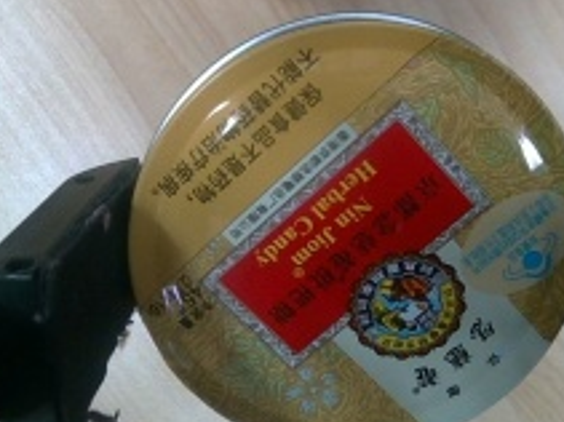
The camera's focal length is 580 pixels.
Measured from the camera, point (73, 263) is 7 cm away.
Point (172, 268) is at a depth of 8 cm.
The direct distance between point (185, 316) and point (559, 273) works out to 5 cm.
The range from the camera to point (332, 300) is 8 cm.
Taking depth into account, point (332, 300) and point (172, 268) are 2 cm apart.
A straight line from point (217, 137) to point (148, 279) would be 2 cm long.
Relative to the camera, point (217, 137) sits at a depth of 8 cm.
